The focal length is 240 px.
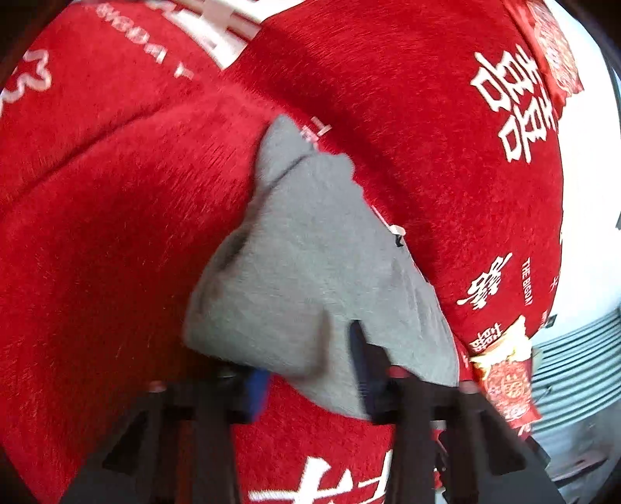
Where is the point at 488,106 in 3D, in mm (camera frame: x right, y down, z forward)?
(305, -274, 261)

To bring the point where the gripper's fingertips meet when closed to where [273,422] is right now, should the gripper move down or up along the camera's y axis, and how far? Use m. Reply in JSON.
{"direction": "down", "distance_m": 0.051}

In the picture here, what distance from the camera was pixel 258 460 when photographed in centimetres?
9.1

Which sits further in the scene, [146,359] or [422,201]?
[422,201]

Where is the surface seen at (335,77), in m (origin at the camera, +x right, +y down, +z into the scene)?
(0.031, -0.251, 0.248)

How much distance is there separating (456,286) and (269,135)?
1.753 ft

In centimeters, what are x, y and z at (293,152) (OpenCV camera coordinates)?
(-1.7, -9.9, 19.3)

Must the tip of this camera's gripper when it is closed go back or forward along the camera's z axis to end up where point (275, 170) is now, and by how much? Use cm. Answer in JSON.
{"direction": "forward", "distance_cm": 3.5}

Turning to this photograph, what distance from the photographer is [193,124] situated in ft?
0.53

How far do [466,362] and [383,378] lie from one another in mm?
892

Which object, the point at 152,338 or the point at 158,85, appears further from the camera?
the point at 158,85

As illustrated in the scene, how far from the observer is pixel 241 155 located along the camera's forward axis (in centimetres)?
17.7

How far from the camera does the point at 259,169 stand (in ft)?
0.54

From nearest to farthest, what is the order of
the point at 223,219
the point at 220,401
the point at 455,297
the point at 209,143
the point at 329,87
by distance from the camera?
the point at 220,401 < the point at 223,219 < the point at 209,143 < the point at 329,87 < the point at 455,297

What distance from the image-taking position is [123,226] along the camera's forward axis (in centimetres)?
9.2

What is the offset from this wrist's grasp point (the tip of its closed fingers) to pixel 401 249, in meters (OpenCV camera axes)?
(0.147, -0.060, 0.249)

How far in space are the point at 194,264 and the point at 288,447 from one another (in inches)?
4.48

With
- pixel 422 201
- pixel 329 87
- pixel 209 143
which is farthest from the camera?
pixel 422 201

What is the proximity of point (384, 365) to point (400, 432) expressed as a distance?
0.110 feet

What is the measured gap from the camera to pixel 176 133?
14.3 centimetres

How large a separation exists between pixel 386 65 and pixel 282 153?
23.5 cm

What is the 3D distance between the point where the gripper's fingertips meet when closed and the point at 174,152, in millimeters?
148

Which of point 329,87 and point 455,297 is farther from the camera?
point 455,297

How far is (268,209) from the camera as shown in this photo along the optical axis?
13.4 centimetres

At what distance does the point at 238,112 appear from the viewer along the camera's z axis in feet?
0.70

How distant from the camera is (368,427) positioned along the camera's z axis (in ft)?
0.52

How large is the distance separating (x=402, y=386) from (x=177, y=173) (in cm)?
16.5
